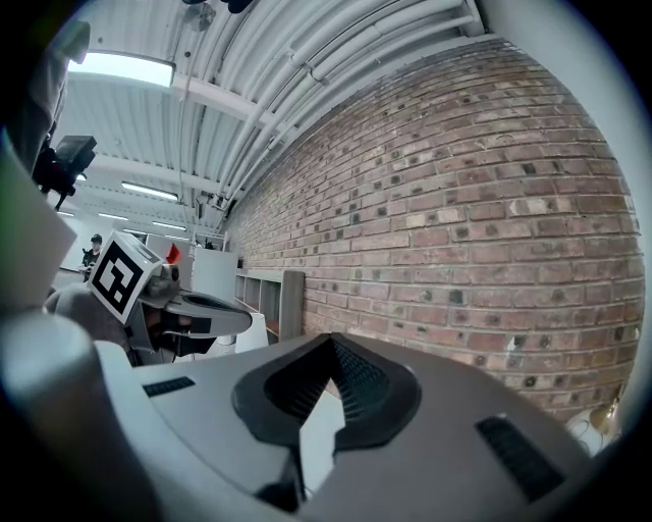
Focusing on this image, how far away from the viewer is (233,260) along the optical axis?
1.611m

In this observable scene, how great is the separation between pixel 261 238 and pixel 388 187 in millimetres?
1202

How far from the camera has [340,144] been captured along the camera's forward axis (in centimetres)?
75.8

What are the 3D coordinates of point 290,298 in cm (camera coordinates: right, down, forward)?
(-19.2, 18.9, 74.3)

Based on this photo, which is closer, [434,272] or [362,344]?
[362,344]

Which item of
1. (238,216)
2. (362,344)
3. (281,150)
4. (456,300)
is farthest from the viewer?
(238,216)

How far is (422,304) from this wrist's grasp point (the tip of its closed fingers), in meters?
0.426

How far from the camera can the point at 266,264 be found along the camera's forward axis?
1.211m

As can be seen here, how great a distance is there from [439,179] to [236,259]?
6.252 feet

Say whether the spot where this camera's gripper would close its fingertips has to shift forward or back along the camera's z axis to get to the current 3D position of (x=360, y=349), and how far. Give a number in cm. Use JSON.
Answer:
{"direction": "back", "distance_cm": 2.2}

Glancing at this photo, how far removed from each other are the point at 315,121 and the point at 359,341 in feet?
5.002

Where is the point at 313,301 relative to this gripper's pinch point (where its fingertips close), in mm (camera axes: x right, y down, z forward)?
(-73, 152, 646)

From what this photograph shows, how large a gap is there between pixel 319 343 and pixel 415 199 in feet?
1.760

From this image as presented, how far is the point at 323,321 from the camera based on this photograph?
68.5cm

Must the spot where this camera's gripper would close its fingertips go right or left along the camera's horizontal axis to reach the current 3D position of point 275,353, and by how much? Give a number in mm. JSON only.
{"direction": "left", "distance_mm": 23}

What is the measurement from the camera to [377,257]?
540mm

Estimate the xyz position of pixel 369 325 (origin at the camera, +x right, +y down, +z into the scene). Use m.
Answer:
(0.144, 0.237, 0.524)

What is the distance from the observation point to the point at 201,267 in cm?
134.7

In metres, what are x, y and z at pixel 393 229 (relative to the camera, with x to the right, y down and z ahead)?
(0.222, -0.105, 0.505)

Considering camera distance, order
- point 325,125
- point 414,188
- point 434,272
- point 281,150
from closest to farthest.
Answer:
point 434,272
point 414,188
point 325,125
point 281,150

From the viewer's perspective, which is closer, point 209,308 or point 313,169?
point 209,308

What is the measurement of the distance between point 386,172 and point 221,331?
2.235 ft

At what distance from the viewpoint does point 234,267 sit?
1615 mm

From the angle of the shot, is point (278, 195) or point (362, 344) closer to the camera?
point (362, 344)

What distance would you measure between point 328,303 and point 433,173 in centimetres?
65.0

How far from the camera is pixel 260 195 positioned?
161.7cm

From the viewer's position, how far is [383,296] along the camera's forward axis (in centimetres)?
50.3
